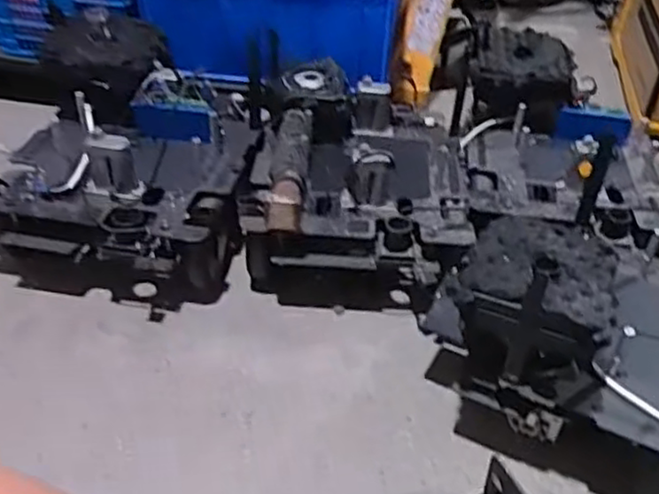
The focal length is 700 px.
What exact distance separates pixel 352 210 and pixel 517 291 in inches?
17.38

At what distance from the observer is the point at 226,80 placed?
1638 millimetres

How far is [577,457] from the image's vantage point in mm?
1054

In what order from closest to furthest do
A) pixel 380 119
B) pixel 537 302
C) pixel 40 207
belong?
pixel 537 302
pixel 40 207
pixel 380 119

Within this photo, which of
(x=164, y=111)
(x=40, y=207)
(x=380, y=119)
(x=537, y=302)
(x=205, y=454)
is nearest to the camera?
(x=537, y=302)

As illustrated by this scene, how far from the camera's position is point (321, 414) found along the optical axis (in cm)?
112.0

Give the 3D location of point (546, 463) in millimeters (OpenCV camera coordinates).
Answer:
(343, 342, 1070)

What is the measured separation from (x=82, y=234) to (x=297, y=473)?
1.788 ft

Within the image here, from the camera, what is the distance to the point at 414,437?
3.556 ft

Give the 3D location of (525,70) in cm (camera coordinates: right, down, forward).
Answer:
(42.8, -38.5, 149.4)

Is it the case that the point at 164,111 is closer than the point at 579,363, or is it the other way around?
the point at 579,363

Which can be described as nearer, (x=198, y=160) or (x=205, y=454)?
(x=205, y=454)

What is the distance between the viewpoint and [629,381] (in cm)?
100.8

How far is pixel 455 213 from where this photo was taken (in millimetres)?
1317

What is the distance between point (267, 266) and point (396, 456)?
418mm

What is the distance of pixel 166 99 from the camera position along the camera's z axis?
1383 mm

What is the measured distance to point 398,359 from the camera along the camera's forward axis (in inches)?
47.76

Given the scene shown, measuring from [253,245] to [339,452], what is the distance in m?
0.406

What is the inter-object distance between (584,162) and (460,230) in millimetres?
287

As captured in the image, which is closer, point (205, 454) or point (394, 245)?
point (205, 454)

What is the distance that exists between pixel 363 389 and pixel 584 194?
58.1cm

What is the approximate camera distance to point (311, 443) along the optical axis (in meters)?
1.077

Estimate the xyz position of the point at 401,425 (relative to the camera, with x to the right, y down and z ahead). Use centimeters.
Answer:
(11.6, 28.5, 110.1)
